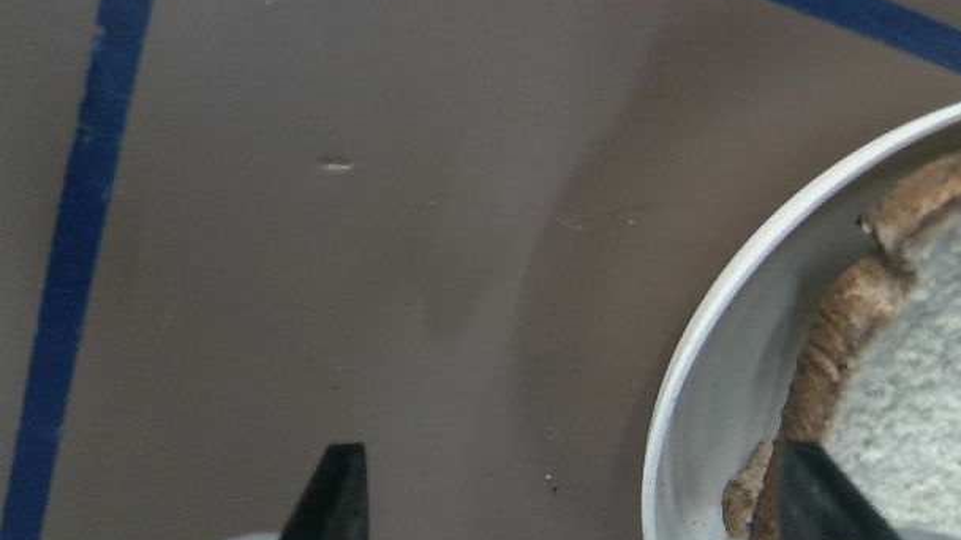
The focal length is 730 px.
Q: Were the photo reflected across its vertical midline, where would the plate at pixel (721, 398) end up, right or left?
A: left
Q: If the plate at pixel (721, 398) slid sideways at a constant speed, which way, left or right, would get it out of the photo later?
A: left
